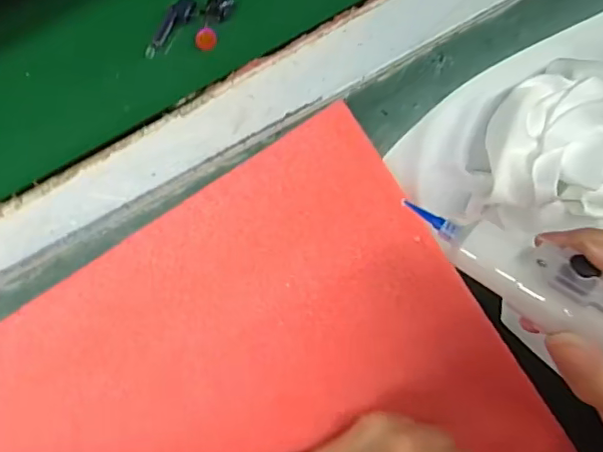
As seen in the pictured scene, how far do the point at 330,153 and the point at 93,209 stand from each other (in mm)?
144

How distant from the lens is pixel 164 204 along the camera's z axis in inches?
13.04

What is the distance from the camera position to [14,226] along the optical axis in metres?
0.326

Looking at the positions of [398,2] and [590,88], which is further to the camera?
[398,2]

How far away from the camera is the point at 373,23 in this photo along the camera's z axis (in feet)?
1.094

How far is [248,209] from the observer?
12.76 inches

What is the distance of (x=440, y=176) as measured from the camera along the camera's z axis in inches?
12.91

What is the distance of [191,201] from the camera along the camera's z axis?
0.322 m

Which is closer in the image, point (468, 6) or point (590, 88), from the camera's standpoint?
point (590, 88)

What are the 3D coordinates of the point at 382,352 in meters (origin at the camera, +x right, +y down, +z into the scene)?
(0.045, 0.071, 0.332)

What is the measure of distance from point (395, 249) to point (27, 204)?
218 millimetres

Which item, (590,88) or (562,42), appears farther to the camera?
(562,42)

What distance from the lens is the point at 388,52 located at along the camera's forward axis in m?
0.333

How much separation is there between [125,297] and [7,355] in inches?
3.01

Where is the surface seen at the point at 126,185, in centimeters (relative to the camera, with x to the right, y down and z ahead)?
(-10.4, -2.4, 32.8)

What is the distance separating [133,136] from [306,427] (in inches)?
7.69

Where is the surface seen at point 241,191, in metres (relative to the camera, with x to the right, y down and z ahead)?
(-0.035, -0.020, 0.323)

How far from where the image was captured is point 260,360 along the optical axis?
0.326 metres

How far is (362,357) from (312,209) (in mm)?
89

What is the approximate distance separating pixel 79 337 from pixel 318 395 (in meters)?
0.140

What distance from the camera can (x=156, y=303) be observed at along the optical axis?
322mm
